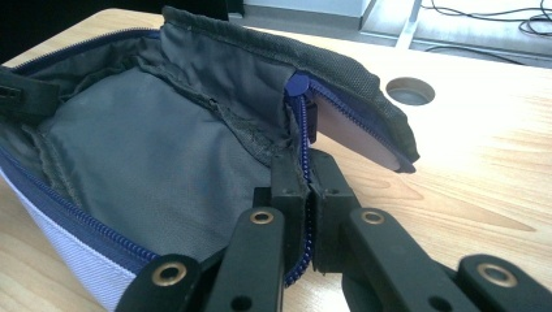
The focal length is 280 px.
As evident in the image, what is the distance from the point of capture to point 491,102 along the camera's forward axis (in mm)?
282

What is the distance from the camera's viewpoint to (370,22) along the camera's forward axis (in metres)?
1.600

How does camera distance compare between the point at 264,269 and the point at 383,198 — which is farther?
the point at 383,198

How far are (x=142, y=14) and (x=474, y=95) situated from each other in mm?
533

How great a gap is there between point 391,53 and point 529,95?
5.83 inches

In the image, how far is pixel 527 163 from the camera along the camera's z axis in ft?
0.757

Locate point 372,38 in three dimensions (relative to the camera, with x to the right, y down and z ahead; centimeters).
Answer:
(52.2, -63.1, 149.5)

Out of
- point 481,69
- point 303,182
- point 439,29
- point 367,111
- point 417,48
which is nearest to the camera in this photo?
point 303,182

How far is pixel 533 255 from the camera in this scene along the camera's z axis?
0.604 ft

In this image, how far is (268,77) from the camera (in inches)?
6.73

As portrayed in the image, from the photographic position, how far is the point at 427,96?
29.8 centimetres

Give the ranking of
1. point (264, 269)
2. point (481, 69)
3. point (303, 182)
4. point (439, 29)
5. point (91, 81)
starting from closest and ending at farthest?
point (264, 269) → point (303, 182) → point (91, 81) → point (481, 69) → point (439, 29)

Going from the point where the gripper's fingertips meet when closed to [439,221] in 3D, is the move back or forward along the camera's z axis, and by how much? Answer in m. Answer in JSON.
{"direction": "forward", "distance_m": 0.092}

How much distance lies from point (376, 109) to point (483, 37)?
181.1cm

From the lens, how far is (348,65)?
137mm

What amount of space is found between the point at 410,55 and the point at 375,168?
0.631ft

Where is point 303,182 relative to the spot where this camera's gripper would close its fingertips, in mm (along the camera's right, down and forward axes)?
(0, 0, -24)

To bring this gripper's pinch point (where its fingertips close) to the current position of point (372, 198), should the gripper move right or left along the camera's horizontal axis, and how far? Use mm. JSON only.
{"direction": "right", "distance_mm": 68}

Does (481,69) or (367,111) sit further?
(481,69)

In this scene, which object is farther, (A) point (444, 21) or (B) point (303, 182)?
(A) point (444, 21)

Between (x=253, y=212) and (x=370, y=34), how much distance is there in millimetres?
1683

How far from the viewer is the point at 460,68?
324mm

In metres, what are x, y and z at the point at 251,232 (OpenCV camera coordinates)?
(-0.005, 0.018, 0.067)

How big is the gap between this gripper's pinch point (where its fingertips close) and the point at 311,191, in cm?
2.6

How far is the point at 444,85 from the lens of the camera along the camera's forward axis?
305 millimetres

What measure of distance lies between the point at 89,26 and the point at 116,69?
1.214 feet

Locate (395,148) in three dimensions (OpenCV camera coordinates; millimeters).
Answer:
(69, -5, 162)
